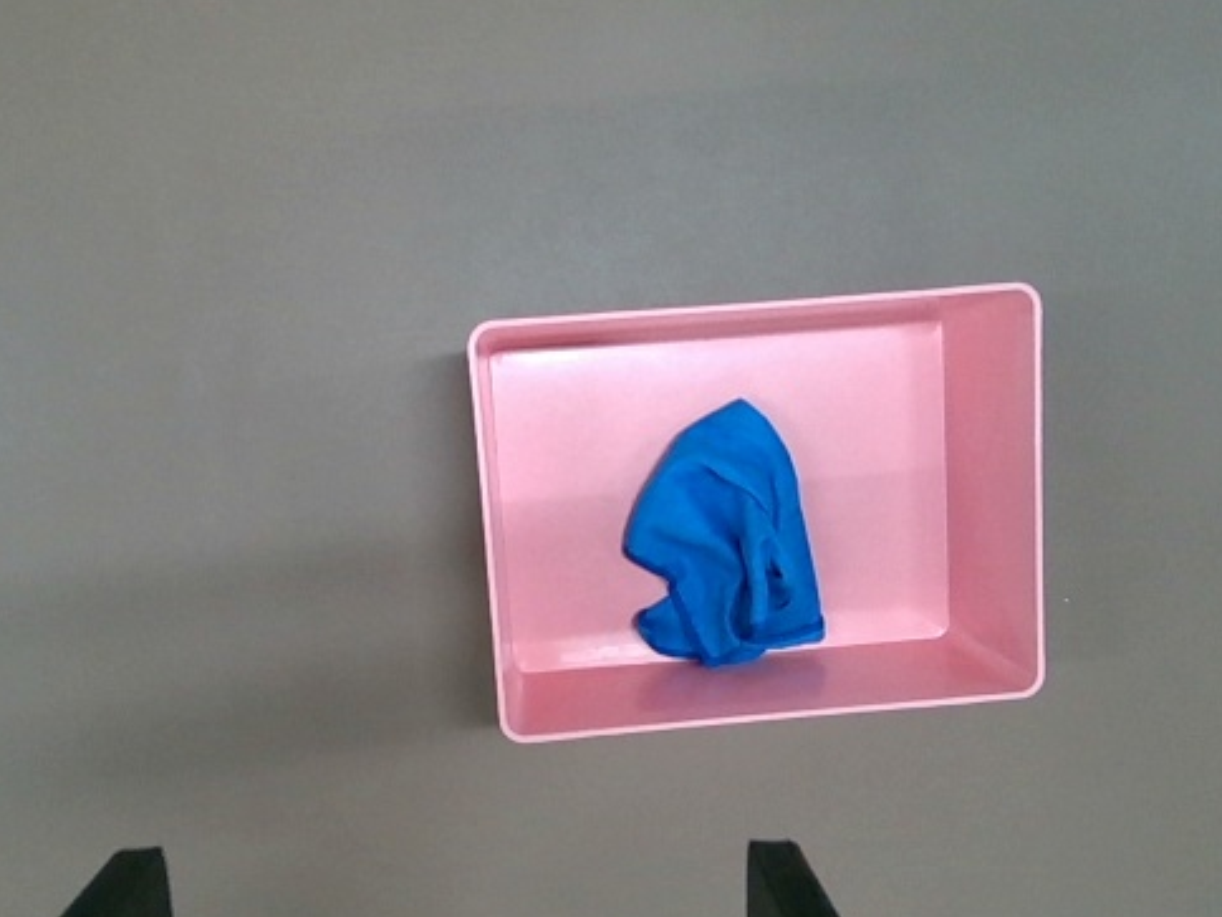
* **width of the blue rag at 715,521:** 11.3 centimetres
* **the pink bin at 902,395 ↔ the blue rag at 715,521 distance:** 15.5 centimetres
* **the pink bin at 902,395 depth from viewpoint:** 64.5 centimetres
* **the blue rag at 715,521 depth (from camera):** 62.2 centimetres
